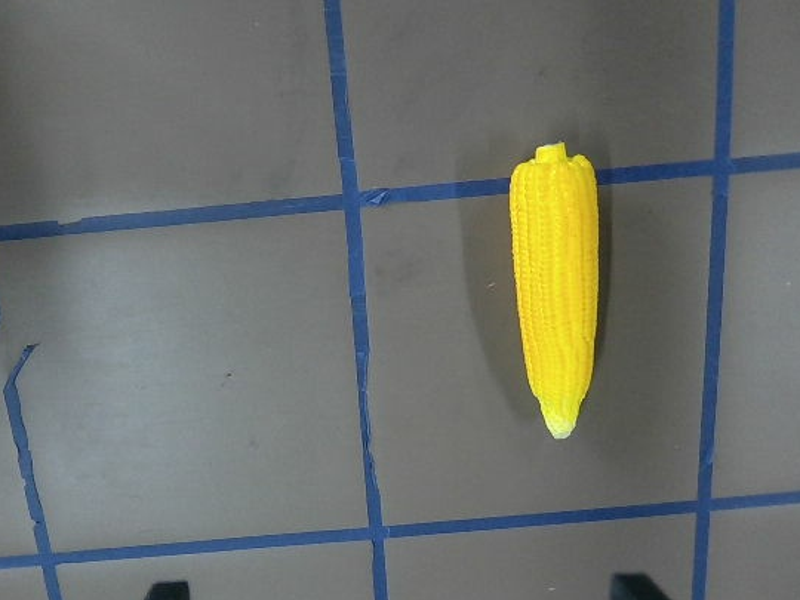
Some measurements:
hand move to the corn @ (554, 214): right by 10.7 cm, up by 10.9 cm and forward by 25.1 cm
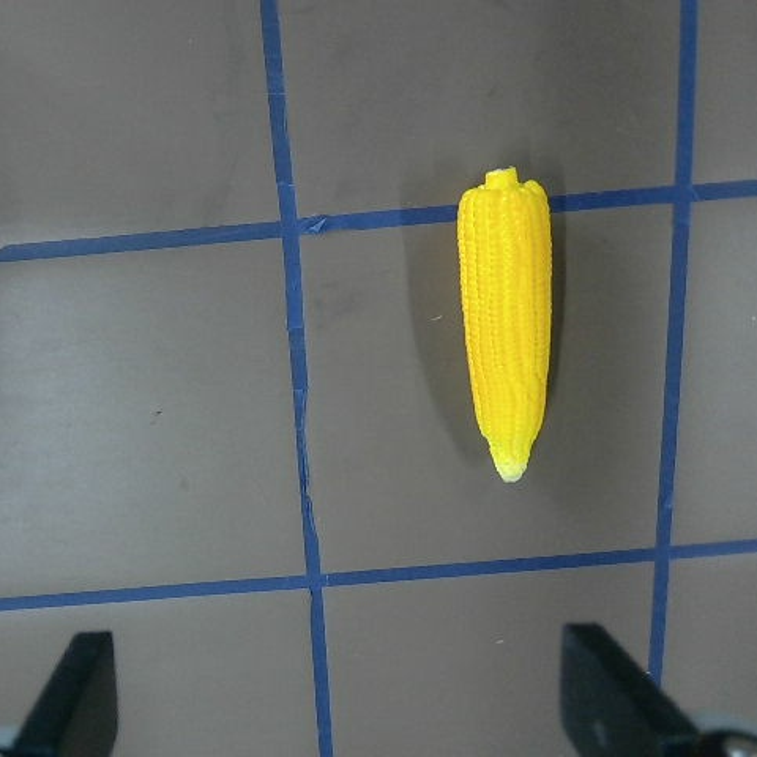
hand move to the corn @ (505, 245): right by 10.9 cm, up by 10.6 cm and forward by 25.3 cm
